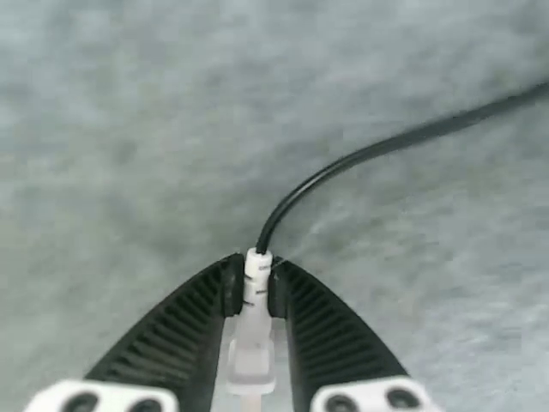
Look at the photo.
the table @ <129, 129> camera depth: 10.9 cm
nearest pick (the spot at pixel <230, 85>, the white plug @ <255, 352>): the spot at pixel <230, 85>
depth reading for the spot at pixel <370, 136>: 11.0 cm
